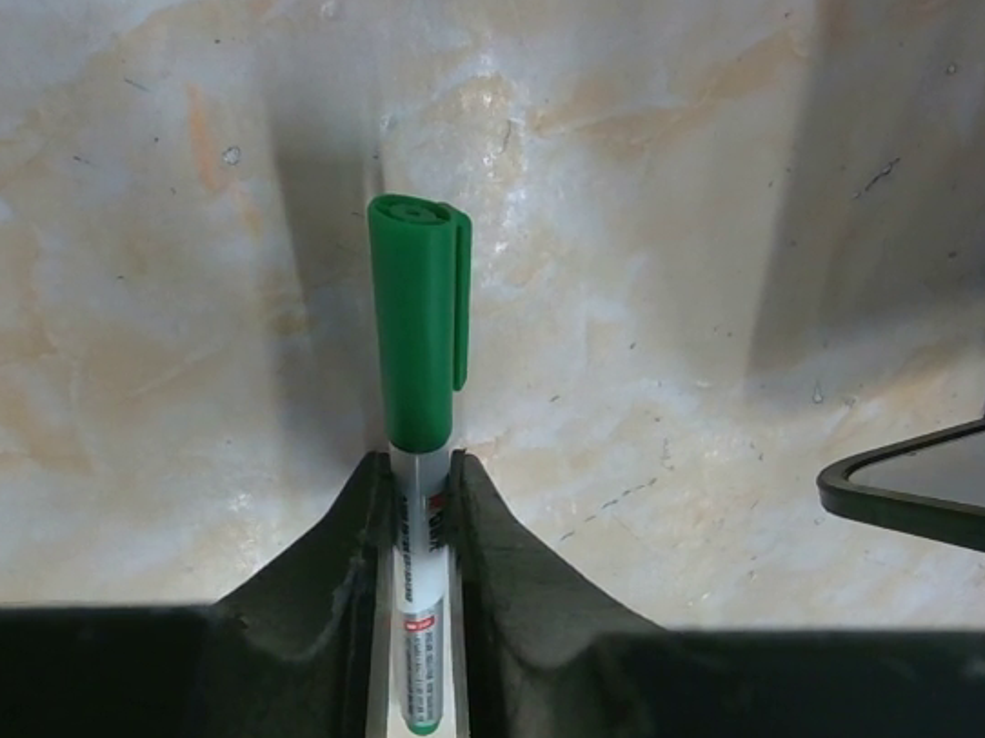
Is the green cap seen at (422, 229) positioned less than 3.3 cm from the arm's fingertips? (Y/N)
N
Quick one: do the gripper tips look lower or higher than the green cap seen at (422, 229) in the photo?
lower
